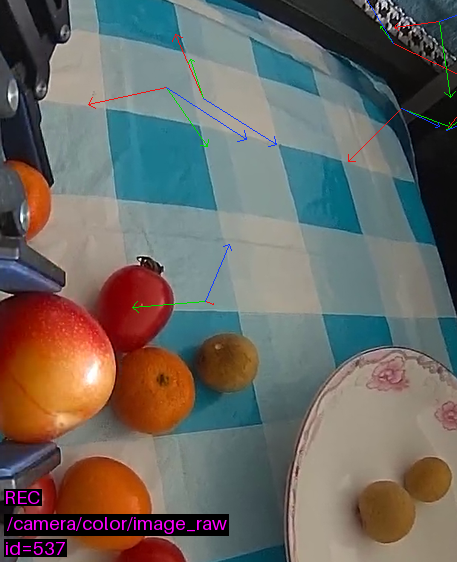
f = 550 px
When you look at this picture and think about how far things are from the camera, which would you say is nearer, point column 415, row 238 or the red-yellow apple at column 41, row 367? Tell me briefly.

Pretty sure it's the red-yellow apple at column 41, row 367.

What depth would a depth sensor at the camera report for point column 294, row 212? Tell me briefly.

Estimated at 32.5 centimeters.

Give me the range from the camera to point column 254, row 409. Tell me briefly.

It's about 25.2 centimeters away.

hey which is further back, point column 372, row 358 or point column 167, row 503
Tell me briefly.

That would be point column 372, row 358.

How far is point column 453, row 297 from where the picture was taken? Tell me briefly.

Somewhere near 39.3 centimeters.

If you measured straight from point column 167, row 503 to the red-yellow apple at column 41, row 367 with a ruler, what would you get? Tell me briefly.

It's about 11.3 centimeters.

